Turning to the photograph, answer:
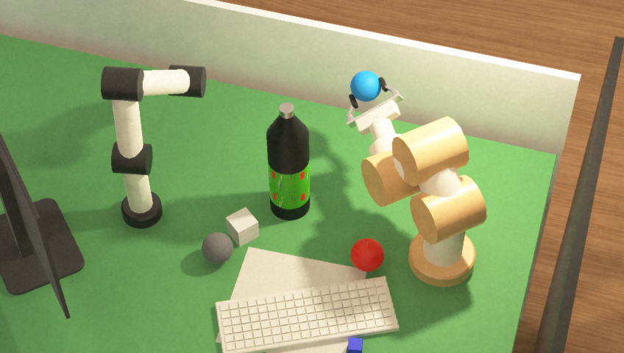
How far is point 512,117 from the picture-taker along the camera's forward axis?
2645 millimetres

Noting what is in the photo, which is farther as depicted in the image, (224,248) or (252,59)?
(252,59)

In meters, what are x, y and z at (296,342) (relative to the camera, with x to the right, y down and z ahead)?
(-0.032, 0.331, 2.317)

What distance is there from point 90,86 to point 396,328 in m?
0.994

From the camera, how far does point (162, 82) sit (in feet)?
7.706

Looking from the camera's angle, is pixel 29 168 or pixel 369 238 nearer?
pixel 369 238

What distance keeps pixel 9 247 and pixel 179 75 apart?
1.719 ft

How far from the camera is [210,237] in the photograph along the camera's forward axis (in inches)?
95.51

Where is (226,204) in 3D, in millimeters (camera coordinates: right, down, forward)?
(-189, 61, 2565)

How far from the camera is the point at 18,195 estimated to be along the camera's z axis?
2.234 m

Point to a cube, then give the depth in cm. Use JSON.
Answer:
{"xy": [355, 345], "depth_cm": 229.5}

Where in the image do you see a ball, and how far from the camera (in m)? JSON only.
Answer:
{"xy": [365, 86], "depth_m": 2.457}

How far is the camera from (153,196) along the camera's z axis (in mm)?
2535

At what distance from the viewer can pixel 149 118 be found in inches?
107.58

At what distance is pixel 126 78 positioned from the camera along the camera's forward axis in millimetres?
2248

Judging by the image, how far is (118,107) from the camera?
2.287m

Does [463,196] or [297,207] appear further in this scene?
[297,207]

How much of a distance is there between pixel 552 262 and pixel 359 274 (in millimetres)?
1087

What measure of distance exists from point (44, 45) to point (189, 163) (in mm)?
550
